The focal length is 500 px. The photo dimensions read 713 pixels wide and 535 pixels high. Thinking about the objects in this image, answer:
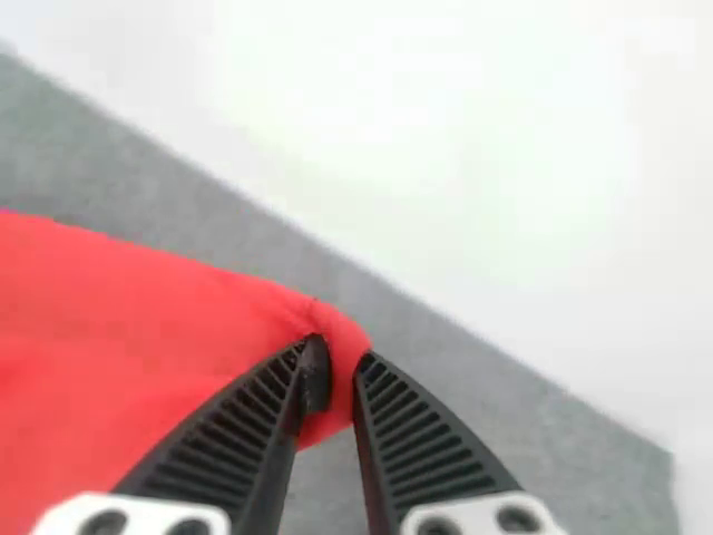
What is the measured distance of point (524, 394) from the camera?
1.636 ft

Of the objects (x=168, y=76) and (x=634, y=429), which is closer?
(x=168, y=76)

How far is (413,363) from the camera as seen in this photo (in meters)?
0.452

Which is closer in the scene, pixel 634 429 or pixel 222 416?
pixel 222 416

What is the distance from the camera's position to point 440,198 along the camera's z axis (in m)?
0.399

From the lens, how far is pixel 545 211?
38.4cm

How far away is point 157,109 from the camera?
0.400 meters

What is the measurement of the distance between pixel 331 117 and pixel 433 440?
0.308m

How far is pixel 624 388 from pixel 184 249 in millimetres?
449

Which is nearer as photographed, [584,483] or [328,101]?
[328,101]

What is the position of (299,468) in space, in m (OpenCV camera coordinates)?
(-0.049, 0.143, 0.360)

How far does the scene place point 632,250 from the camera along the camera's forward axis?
391 millimetres

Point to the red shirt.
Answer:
[124,347]

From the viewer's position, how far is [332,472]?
0.370 m

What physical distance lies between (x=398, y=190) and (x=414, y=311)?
0.438 ft

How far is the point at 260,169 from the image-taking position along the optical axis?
419 mm

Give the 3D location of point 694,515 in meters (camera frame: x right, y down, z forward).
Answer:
(0.344, 0.260, 0.524)

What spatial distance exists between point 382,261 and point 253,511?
390 millimetres
